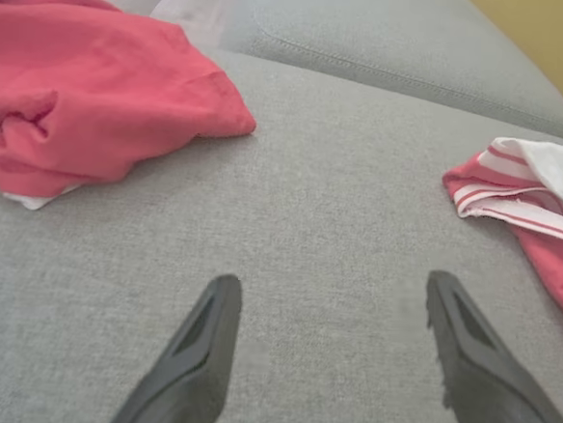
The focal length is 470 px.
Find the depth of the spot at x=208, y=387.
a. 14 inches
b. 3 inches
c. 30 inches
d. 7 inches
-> b
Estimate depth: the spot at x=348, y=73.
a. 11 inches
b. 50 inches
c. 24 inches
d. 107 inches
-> c
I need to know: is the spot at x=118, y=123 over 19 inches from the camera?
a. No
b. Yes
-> a
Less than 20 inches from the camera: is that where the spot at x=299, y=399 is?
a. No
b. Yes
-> b
